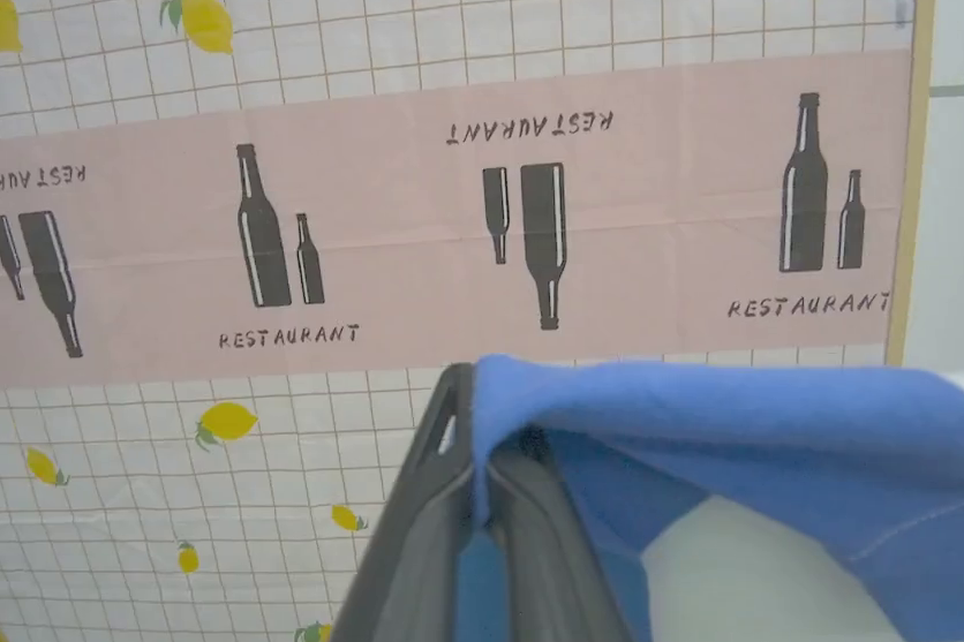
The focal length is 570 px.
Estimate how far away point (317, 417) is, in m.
0.707
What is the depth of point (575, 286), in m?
0.641
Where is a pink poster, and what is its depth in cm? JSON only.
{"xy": [630, 210], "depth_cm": 61.5}
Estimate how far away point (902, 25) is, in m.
0.550
